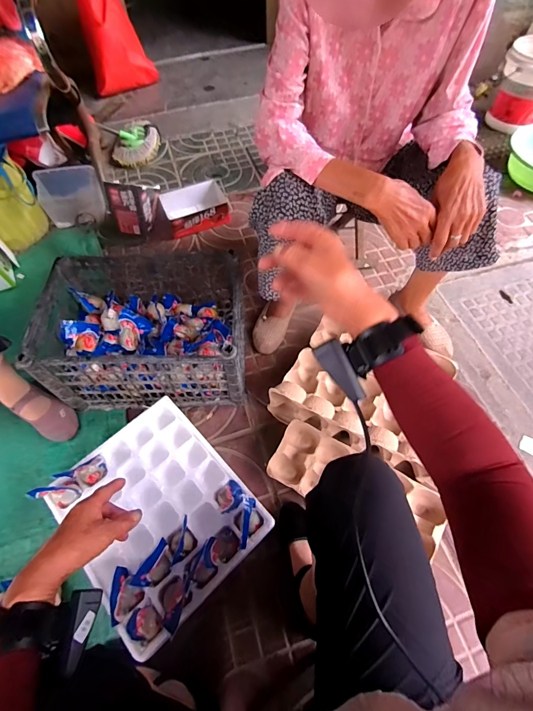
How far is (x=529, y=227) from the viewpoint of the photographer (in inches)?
45.40

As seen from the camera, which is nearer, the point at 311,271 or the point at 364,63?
the point at 311,271

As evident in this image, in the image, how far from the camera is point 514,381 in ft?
2.882

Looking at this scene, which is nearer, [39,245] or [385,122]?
[385,122]

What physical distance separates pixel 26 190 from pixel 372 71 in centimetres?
110.6

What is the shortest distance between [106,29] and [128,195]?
3.560 ft

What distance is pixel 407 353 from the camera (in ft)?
1.037

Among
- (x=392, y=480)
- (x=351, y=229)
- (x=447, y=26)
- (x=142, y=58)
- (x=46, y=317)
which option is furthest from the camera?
(x=142, y=58)

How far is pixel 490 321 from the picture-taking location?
38.56 inches

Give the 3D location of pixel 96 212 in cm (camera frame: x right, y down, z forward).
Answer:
(-63.2, -53.2, 128.3)

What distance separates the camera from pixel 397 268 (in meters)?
1.073

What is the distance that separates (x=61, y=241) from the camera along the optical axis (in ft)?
3.804

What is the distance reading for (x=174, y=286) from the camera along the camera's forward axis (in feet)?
2.993

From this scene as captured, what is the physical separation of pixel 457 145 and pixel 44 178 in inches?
49.78

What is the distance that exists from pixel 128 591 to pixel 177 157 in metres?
1.486

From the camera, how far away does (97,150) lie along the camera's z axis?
1.219 meters

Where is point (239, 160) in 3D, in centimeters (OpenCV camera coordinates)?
(-11.0, -80.1, 142.0)

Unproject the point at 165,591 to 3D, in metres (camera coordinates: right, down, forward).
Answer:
(-0.184, 0.429, 0.629)

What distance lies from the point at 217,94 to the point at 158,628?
2031mm

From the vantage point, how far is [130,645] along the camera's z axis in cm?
58.9

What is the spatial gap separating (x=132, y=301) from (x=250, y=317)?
320 mm

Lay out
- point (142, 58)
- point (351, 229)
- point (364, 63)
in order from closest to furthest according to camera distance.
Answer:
point (364, 63) → point (351, 229) → point (142, 58)

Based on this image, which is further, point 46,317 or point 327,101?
point 46,317
